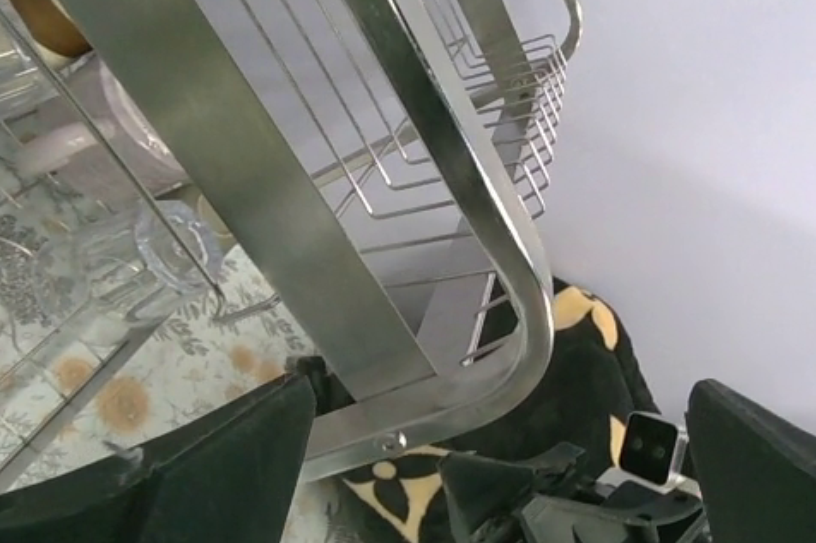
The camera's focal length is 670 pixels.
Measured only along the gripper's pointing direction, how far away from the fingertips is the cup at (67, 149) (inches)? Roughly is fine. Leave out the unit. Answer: 11
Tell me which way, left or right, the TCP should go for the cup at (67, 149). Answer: left
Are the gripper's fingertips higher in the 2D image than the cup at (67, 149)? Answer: no
